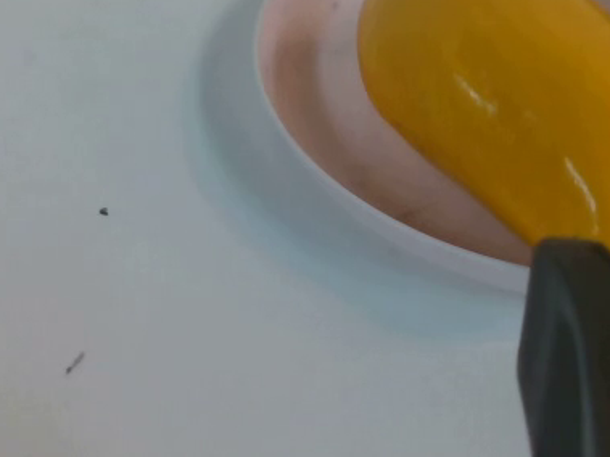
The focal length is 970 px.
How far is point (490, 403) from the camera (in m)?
0.237
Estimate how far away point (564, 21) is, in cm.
25.0
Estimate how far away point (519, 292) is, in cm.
25.1
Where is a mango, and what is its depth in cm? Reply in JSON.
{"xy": [522, 90], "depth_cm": 24.1}
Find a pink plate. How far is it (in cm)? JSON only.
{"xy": [390, 189], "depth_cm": 29.0}
